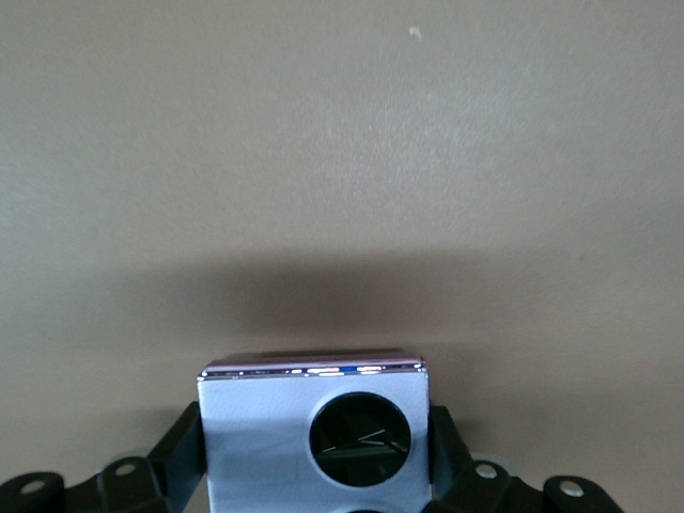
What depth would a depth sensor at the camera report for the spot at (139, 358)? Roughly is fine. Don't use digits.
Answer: one hundred fifty-seven millimetres
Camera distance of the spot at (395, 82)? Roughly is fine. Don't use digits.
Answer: one hundred forty-two millimetres
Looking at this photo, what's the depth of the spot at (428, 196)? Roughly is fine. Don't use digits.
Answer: one hundred forty-six millimetres
